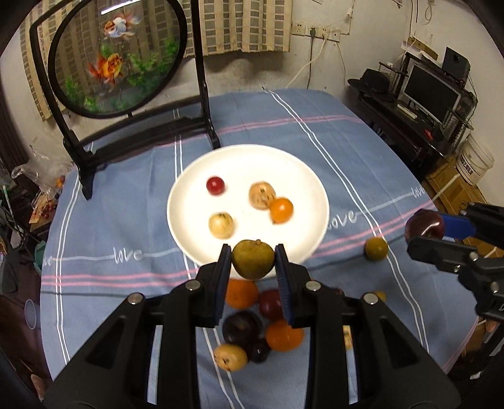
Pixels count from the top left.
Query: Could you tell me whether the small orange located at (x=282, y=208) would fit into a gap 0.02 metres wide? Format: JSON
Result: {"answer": false}
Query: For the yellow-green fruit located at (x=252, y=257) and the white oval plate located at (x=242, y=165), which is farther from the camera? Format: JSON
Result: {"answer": "white oval plate"}
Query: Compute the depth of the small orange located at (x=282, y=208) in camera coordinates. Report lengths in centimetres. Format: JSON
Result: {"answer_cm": 28.3}
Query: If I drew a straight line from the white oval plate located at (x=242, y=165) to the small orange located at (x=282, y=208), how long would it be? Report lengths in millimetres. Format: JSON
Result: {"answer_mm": 130}
